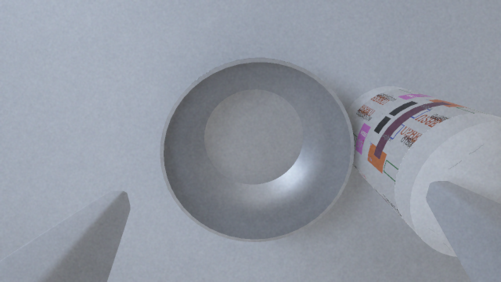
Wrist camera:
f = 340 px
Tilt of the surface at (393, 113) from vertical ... 0 deg
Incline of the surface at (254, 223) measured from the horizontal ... 74 deg
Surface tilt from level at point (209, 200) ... 58 deg
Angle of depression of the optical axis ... 72 deg
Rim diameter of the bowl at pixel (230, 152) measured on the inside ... 0.106 m
